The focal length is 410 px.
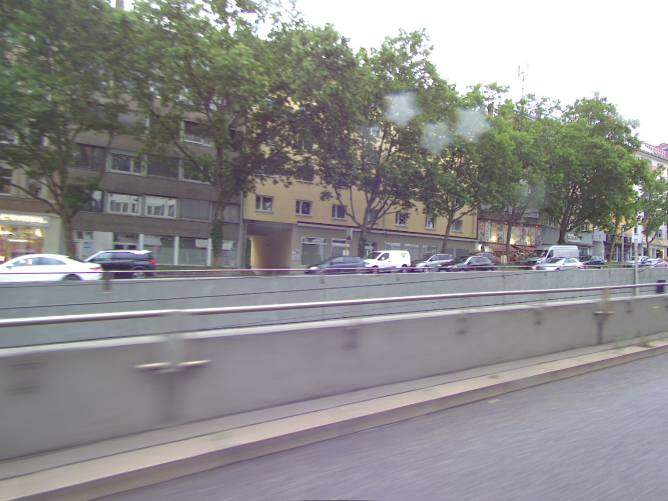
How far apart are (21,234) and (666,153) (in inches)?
3813

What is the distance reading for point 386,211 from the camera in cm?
4255

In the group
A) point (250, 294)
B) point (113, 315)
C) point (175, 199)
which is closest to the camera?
point (113, 315)

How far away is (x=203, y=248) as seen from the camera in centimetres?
3408

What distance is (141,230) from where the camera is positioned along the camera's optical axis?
31691 millimetres

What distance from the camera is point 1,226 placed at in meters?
32.5

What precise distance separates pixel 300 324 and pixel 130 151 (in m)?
24.5

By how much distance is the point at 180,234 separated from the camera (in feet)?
109

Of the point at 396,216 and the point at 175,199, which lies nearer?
the point at 175,199

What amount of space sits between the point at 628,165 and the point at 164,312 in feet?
150

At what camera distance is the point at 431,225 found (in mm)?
45409

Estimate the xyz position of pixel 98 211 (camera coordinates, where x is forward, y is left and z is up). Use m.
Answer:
(30.41, 17.23, 2.75)

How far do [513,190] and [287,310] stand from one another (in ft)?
97.0

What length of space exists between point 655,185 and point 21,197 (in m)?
72.5

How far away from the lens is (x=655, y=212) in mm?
57077

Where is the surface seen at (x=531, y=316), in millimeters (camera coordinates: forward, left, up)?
(5653, -2739, -875)

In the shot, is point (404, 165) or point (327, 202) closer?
point (404, 165)

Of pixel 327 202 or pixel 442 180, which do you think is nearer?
pixel 442 180

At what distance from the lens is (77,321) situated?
10.6 meters

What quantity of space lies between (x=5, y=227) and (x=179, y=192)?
545 inches

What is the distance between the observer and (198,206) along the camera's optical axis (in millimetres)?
33880

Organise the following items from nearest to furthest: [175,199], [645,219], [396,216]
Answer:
[175,199]
[396,216]
[645,219]

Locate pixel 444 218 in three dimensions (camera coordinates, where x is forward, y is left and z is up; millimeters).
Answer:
(46392, -12548, 3420)
